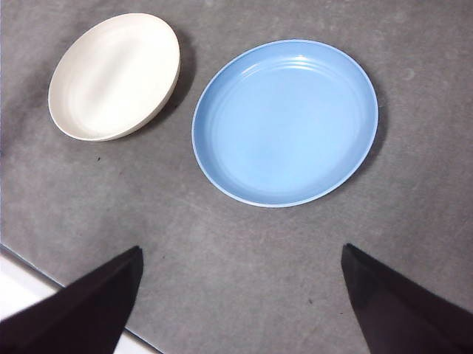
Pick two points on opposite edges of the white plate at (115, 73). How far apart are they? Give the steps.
Real span ~ 19.7 cm
Opposite edges: (56, 124), (174, 32)
Span in the image = sqrt((174 - 56)**2 + (124 - 32)**2) = 150 px
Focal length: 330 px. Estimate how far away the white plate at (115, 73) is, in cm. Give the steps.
Distance = focal length * real span / span in the image = 330 * 19.7 / 150 = 43.3 cm
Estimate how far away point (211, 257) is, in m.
0.350
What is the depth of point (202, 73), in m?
0.441
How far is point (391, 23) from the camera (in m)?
0.390
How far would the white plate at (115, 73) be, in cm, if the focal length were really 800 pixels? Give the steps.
Distance = focal length * real span / span in the image = 800 * 19.7 / 150 = 105.1 cm
